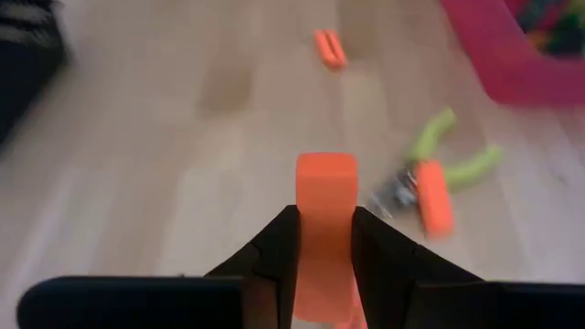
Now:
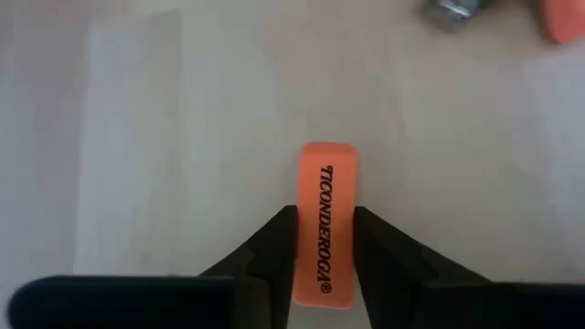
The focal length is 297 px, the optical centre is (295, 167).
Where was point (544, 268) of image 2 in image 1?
out of view
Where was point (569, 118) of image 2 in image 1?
hidden
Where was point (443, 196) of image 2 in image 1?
hidden
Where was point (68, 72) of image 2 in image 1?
[162, 195]
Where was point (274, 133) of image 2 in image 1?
hidden
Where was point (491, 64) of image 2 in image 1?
hidden
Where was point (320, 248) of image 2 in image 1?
moved
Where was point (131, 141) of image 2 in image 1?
[195, 247]
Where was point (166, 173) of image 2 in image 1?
hidden
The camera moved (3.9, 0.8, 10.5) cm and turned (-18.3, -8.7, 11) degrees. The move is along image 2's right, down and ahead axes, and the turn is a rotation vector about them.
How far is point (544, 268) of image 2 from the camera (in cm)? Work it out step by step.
In image 1: out of view, so can't triangulate
Depth by eye ~ 10.0 cm
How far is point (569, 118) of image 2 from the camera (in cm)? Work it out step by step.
In image 1: hidden, so can't triangulate
Depth by eye ~ 10.9 cm
